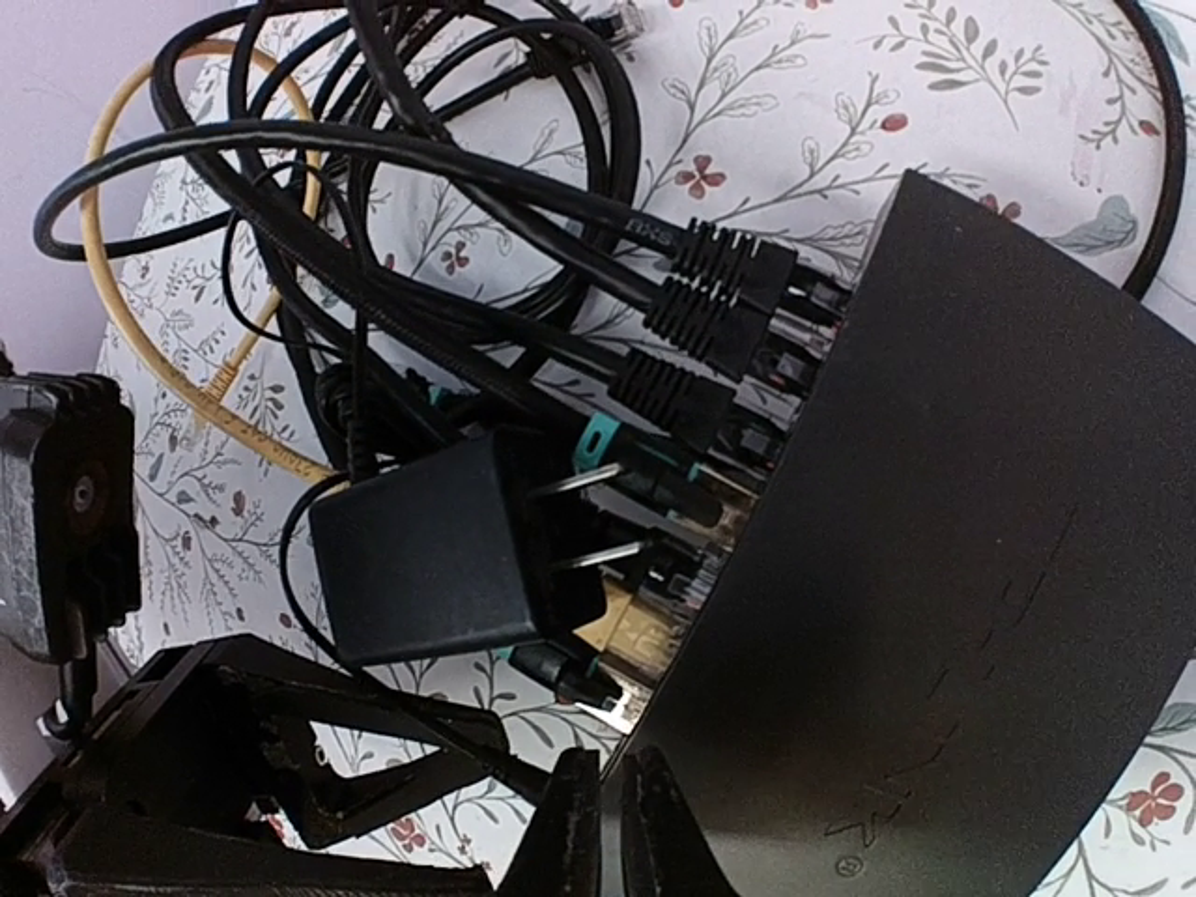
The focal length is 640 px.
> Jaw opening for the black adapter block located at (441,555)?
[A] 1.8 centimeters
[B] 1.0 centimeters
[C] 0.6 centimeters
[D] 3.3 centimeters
D
